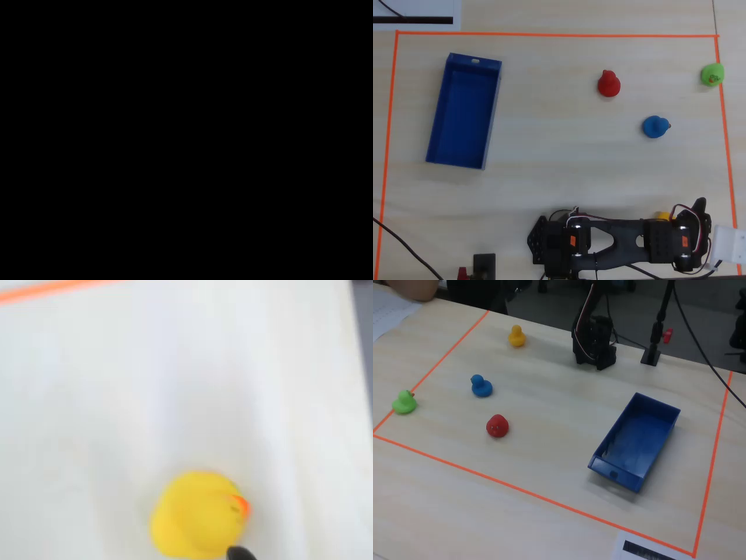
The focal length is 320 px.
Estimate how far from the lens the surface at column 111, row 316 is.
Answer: About 9 inches.
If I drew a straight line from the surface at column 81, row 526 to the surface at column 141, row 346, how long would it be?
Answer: The distance is about 5 inches.
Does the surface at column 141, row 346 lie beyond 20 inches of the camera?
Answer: No
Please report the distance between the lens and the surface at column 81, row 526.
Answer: The surface at column 81, row 526 sits about 8 inches away.
